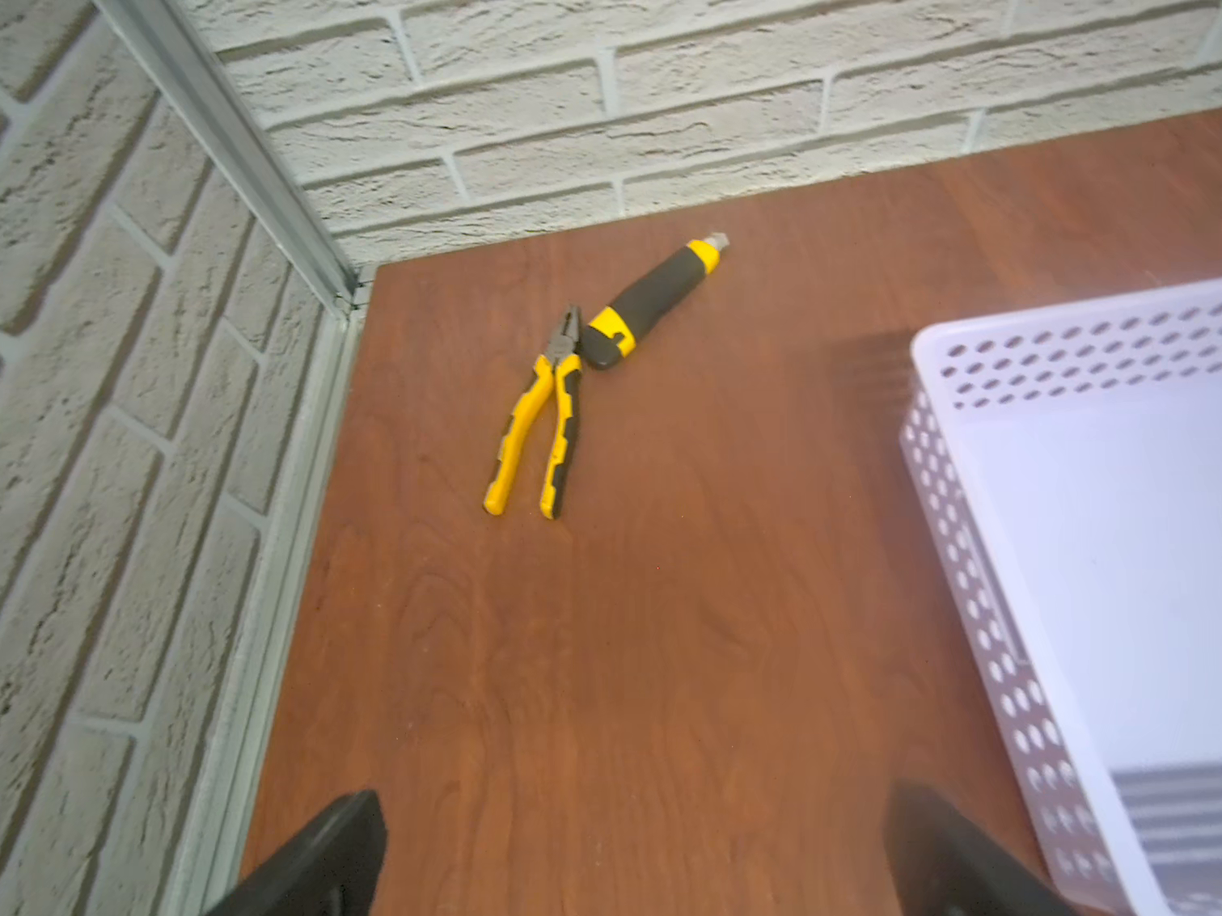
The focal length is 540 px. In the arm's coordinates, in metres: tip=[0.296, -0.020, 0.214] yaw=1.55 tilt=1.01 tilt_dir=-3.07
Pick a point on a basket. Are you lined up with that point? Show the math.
Basket: pixel (1164, 453)
Going straight down, the gripper lands at: (701, 825)
Offset right in the image: about 0.285 m
Offset up in the image: about 0.177 m
Image right, in the arm's axes = (cos(yaw), sin(yaw)) = (cos(1.55), sin(1.55)) = (0.021, 1.000)
Image up, in the arm's axes = (-sin(yaw), cos(yaw)) = (-1.000, 0.021)
Move = offset right * image right + offset up * image up = 0.285 * (0.021, 1.000) + 0.177 * (-1.000, 0.021) = (-0.171, 0.289) m
New position = tip + move = (0.296, -0.020) + (-0.171, 0.289) = (0.125, 0.269) m
Length of the move = sqrt((-0.171)^2 + 0.289^2) = 0.336 m
Lined up (within 0.02 m)? 0.336 >= 0.02, so no
